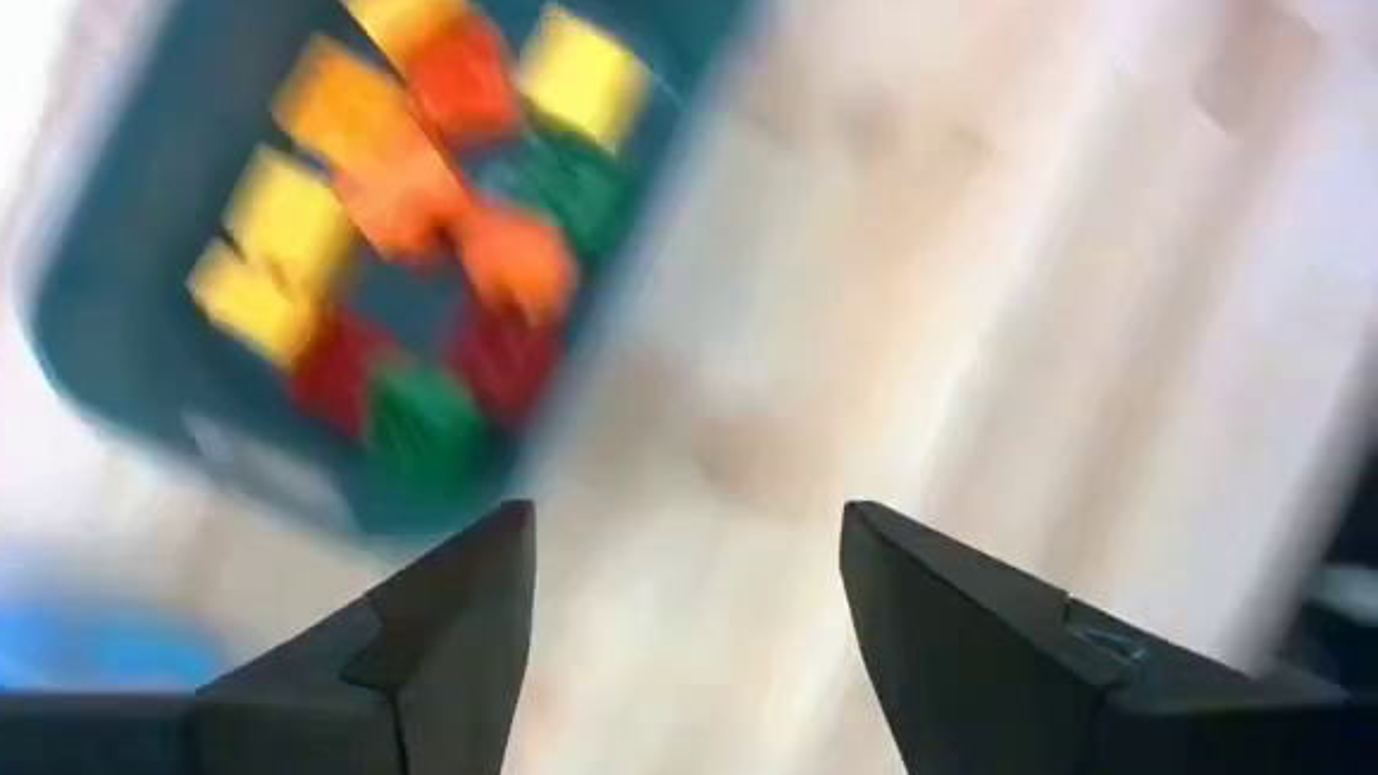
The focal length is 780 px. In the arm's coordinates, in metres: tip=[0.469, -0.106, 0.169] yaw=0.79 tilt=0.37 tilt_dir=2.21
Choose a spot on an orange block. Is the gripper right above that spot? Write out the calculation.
Orange block: pixel (516, 261)
Spot straight below the gripper: (624, 455)
Error right in the image ~ -0.036 m
Error up in the image ~ 0.065 m
Image right, in the arm's axes = (cos(yaw), sin(yaw)) = (cos(0.79), sin(0.79)) = (0.704, 0.710)
Image up, in the arm's axes = (-sin(yaw), cos(yaw)) = (-0.710, 0.704)
Move = error right * image right + error up * image up = -0.036 * (0.704, 0.710) + 0.065 * (-0.710, 0.704) = (-0.071, 0.020) m
Target = tip + move = (0.469, -0.106) + (-0.071, 0.020) = (0.398, -0.086) m
Length of the move = sqrt((-0.071)**2 + 0.020**2) = 0.074 m
Lined up (within 0.02 m)? 0.074 >= 0.02, so no
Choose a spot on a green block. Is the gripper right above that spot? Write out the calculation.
Green block: pixel (427, 437)
Spot straight below the gripper: (624, 455)
Error right in the image ~ -0.066 m
Error up in the image ~ 0.009 m
Image right, in the arm's axes = (cos(yaw), sin(yaw)) = (cos(0.79), sin(0.79)) = (0.704, 0.710)
Image up, in the arm's axes = (-sin(yaw), cos(yaw)) = (-0.710, 0.704)
Move = error right * image right + error up * image up = -0.066 * (0.704, 0.710) + 0.009 * (-0.710, 0.704) = (-0.053, -0.041) m
Target = tip + move = (0.469, -0.106) + (-0.053, -0.041) = (0.416, -0.147) m
Length of the move = sqrt((-0.053)**2 + (-0.041)**2) = 0.067 m
Lined up (within 0.02 m)? 0.067 >= 0.02, so no
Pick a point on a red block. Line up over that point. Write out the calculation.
Red block: pixel (346, 349)
Spot straight below the gripper: (624, 455)
Error right in the image ~ -0.094 m
Error up in the image ~ 0.038 m
Image right, in the arm's axes = (cos(yaw), sin(yaw)) = (cos(0.79), sin(0.79)) = (0.704, 0.710)
Image up, in the arm's axes = (-sin(yaw), cos(yaw)) = (-0.710, 0.704)
Move = error right * image right + error up * image up = -0.094 * (0.704, 0.710) + 0.038 * (-0.710, 0.704) = (-0.093, -0.040) m
Target = tip + move = (0.469, -0.106) + (-0.093, -0.040) = (0.376, -0.146) m
Length of the move = sqrt((-0.093)**2 + (-0.040)**2) = 0.101 m
Lined up to begin with (within 0.02 m)? 0.101 >= 0.02, so no
